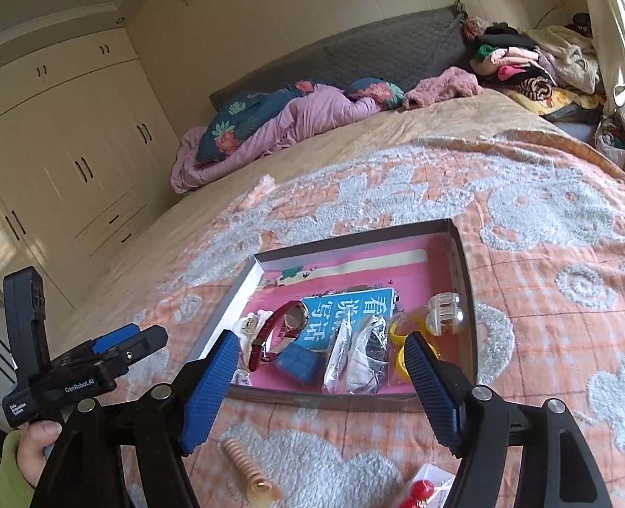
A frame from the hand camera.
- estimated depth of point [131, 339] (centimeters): 17.3
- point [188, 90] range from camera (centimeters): 226.7
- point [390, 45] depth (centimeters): 148.6
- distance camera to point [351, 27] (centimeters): 161.0
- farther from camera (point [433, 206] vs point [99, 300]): point [99, 300]
